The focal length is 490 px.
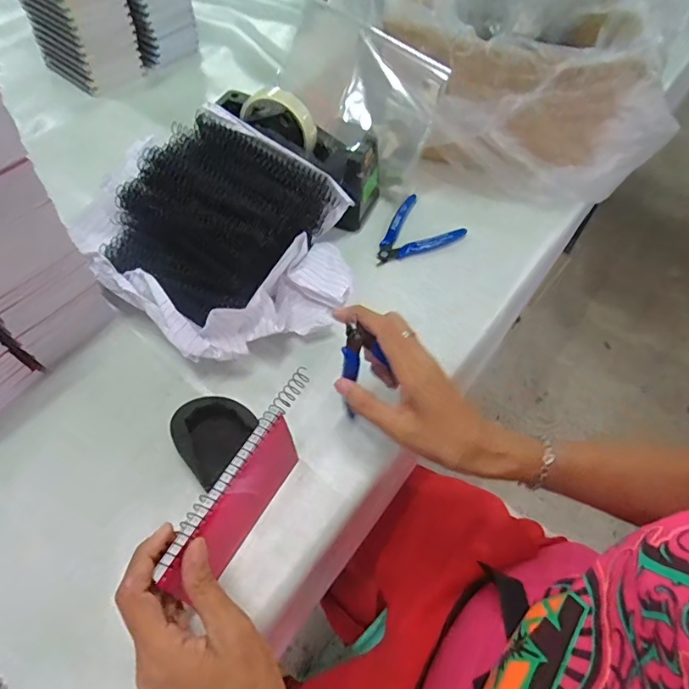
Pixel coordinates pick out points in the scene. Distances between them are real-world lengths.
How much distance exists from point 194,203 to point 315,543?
0.324 m

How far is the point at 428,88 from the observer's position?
53.7cm

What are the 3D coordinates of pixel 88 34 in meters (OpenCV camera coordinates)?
(-0.334, -0.406, 0.644)

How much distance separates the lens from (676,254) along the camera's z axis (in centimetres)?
145.2

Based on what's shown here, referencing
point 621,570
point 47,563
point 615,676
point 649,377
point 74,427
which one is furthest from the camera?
point 649,377

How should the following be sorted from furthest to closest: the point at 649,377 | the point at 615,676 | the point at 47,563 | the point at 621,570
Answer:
the point at 649,377
the point at 47,563
the point at 621,570
the point at 615,676

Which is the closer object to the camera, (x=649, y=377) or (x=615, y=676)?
(x=615, y=676)

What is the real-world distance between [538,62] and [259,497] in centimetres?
49.6

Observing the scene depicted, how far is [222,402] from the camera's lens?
16.78 inches

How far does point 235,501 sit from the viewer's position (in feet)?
1.183

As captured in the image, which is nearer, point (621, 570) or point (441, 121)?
point (621, 570)

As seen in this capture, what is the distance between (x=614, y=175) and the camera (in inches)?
22.53

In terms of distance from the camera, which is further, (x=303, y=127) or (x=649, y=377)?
(x=649, y=377)

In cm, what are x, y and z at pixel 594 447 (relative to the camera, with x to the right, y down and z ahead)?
(19.7, 8.1, 37.9)

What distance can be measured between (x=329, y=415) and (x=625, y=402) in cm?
108.4

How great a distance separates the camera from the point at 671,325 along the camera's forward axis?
134.1 centimetres

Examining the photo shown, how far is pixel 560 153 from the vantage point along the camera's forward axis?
0.554 meters

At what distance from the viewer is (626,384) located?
1264 mm

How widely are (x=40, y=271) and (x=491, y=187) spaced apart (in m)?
0.499

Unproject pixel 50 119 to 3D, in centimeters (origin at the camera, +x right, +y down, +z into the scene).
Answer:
(-45.2, -34.7, 76.0)

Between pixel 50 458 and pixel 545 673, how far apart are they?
1.313 ft

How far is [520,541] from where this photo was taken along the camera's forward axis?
0.518m

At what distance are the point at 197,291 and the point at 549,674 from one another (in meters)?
0.392
